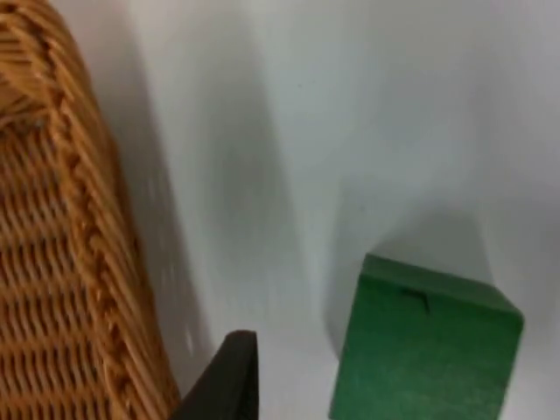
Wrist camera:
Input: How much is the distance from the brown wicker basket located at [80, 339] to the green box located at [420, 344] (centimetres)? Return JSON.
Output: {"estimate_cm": 14.5}
